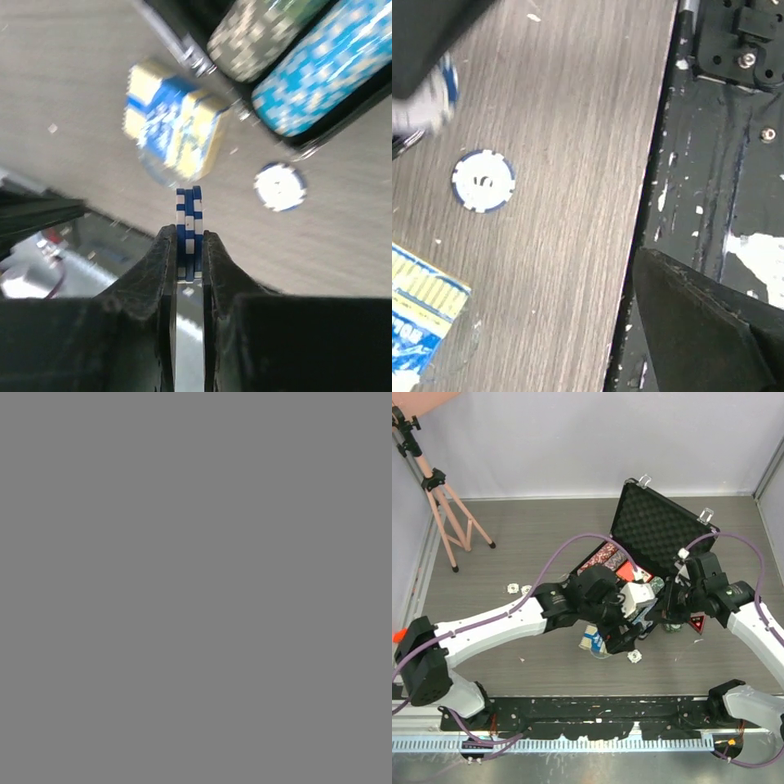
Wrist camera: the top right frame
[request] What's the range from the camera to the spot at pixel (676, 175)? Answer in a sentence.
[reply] It's roughly 0.340 meters from the lens.
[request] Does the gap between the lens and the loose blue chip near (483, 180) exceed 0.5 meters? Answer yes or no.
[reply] No.
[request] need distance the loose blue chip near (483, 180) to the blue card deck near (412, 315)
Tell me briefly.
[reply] About 0.093 meters apart.
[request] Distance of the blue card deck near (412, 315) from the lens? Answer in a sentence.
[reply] That's 0.259 meters.
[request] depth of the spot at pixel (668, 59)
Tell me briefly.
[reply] Around 0.346 meters.
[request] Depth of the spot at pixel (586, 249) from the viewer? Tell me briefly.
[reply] About 0.320 meters.
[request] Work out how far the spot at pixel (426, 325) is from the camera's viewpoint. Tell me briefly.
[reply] Roughly 0.262 meters.
